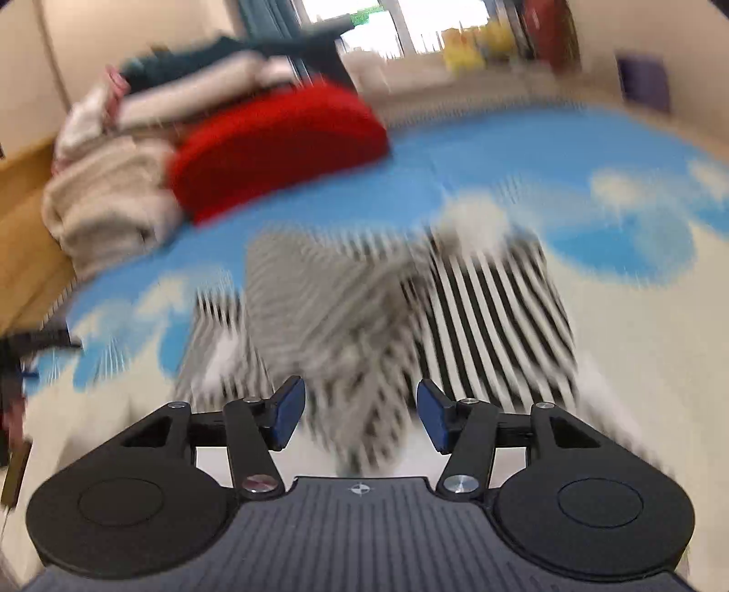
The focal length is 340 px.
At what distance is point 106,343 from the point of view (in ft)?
1.852

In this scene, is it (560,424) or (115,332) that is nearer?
(560,424)

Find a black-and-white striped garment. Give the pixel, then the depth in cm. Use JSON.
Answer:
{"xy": [492, 310], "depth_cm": 33.3}

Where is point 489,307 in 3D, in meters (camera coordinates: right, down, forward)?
(0.132, 0.000, 0.337)

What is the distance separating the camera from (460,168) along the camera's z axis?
665 millimetres

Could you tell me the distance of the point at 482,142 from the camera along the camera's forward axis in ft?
2.495

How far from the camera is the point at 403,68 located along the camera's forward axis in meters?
1.223

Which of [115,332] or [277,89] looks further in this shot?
[277,89]

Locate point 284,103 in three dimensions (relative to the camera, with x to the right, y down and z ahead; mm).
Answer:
(-193, -504, 725)

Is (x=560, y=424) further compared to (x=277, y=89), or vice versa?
(x=277, y=89)

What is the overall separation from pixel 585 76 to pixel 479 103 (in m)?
0.548

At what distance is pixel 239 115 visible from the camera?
28.89 inches

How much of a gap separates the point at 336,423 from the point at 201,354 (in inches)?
9.02

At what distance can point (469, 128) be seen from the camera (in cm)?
88.8

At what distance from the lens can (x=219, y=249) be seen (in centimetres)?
71.2

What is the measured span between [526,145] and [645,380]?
26.03 inches

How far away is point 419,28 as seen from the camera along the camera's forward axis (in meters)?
1.553

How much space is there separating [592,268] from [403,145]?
70.1 cm
